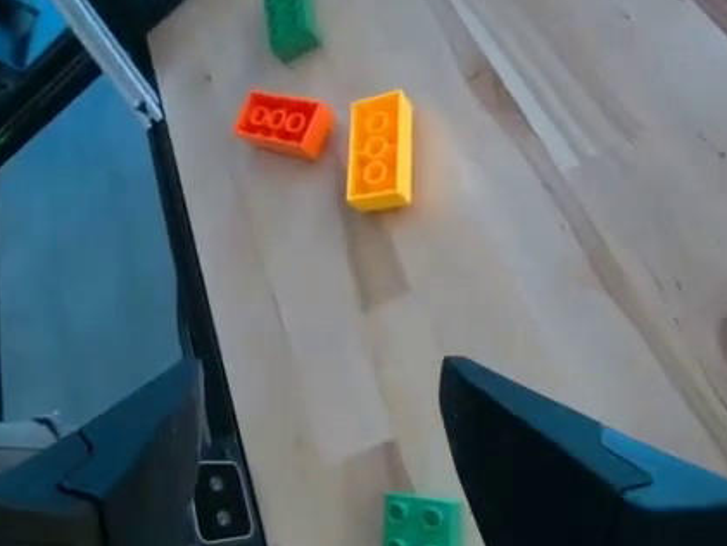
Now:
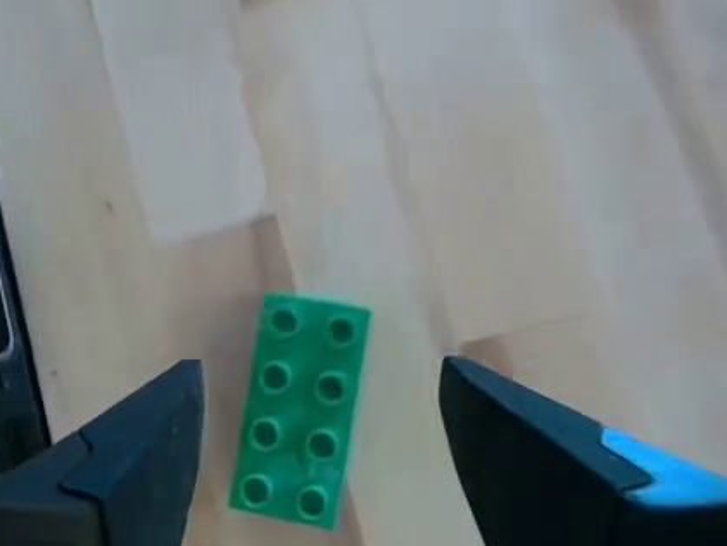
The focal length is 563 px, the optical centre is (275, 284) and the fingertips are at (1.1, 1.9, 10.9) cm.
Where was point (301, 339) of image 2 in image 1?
[407, 523]
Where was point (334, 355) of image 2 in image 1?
[428, 534]
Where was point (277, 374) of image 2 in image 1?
out of view
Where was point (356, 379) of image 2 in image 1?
out of view
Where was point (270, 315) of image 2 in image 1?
[388, 508]
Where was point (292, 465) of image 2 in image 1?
out of view
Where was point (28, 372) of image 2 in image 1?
out of view
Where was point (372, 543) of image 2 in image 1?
out of view
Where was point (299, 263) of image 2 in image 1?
[413, 470]
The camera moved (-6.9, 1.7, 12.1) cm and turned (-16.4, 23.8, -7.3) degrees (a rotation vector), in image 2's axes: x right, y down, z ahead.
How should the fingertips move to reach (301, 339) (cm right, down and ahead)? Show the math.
Same point in image 1: (407, 523)
Lens distortion: small
Without the rotation = (407, 523) rotated by (16.4, -23.8, 7.3) degrees = (148, 347)
Parallax in x = 148 - 301 = -153 px
Pixels from centre = 148 - 275 = -127 px
Depth = (focal length · move right - pixels from centre · move ahead) / parallax = (563 · (-6.9) - (-127) · 12.1) / (-153) = (-3884.7 - (-1536.7)) / (-153) = -2348 / (-153) = 15.3 cm
Right of the camera = (x - centre x) · depth / focal length = (301 - 275) · 15.3 / 563 = 0.7 cm
Down from the camera = (y - centre y) · depth / focal length = (339 - 284) · 15.3 / 563 = 1.5 cm
Offset = (right, down, depth) - fingertips = (0.7, 1.5, 15.3) - (1.1, 1.9, 10.9) = (-0.4, -0.4, 4.4) cm
Would closing now pinch that exact spot? no
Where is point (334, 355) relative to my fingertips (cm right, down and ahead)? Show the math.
Same point in image 1: (428, 534)
Lens distortion: small
Without the rotation = (428, 534) rotated by (16.4, -23.8, 7.3) degrees = (166, 356)
Parallax in x = 166 - 334 = -168 px
Pixels from centre = 166 - 275 = -109 px
Depth = (focal length · move right - pixels from centre · move ahead) / parallax = (563 · (-6.9) - (-109) · 12.1) / (-168) = (-3884.7 - (-1318.9)) / (-168) = -2565.8 / (-168) = 15.3 cm
Right of the camera = (x - centre x) · depth / focal length = (334 - 275) · 15.3 / 563 = 1.6 cm
Down from the camera = (y - centre y) · depth / focal length = (355 - 284) · 15.3 / 563 = 1.9 cm
Offset = (right, down, depth) - fingertips = (1.6, 1.9, 15.3) - (1.1, 1.9, 10.9) = (0.5, 0.0, 4.4) cm
Would closing now pinch that exact spot? no
